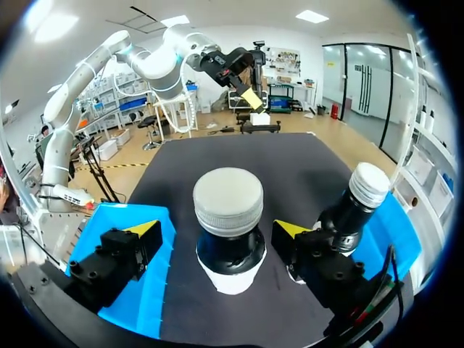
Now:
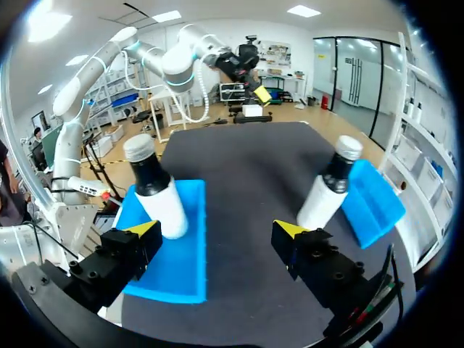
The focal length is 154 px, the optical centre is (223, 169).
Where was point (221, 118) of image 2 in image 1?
[228, 126]
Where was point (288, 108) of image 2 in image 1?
[297, 117]
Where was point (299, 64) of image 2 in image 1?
[308, 71]
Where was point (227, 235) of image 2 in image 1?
[195, 273]
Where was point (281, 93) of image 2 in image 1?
[290, 101]
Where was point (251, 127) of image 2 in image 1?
[249, 138]
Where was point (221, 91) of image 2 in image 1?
[229, 98]
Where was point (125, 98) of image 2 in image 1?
[134, 102]
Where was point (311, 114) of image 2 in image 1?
[320, 124]
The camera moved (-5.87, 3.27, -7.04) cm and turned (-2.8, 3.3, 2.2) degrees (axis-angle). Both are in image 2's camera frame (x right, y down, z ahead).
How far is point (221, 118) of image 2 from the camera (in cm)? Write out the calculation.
Same point in image 1: (228, 126)
Lens distortion: small
Without the rotation = (228, 126) rotated by (2.8, -3.3, -2.2) degrees = (217, 118)
Parallax in x = 217 - 221 = -4 px, too small to triangulate
Estimated depth ≈ 280.5 cm
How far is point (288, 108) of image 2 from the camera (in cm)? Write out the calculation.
Same point in image 1: (297, 117)
Lens distortion: too large to triangulate
Estimated depth ≈ 323.4 cm
